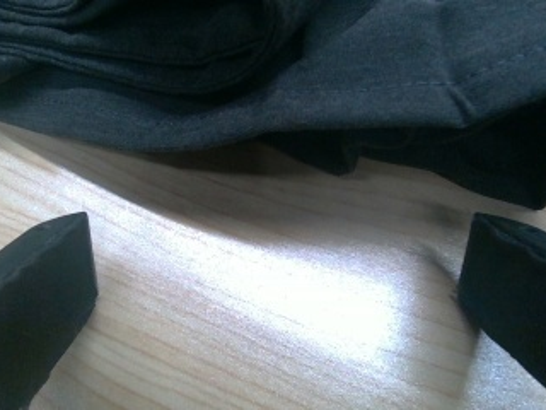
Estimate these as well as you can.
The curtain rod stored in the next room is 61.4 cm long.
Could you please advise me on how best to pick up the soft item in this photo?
Gently pinch a loose fold.
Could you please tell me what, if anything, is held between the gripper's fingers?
Nothing; the gripper is empty.
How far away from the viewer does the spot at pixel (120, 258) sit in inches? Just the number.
4.0
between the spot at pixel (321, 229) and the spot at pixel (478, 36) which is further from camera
spot at pixel (321, 229)
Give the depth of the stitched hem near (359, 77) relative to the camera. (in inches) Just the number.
2.8
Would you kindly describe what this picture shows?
A dark, folded piece of cloth with visible stitching lies on a shiny, light wood-grain surface, with two dark gripper fingers at the left and right edges.
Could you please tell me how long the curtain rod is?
The curtain rod is 61.4 cm long.
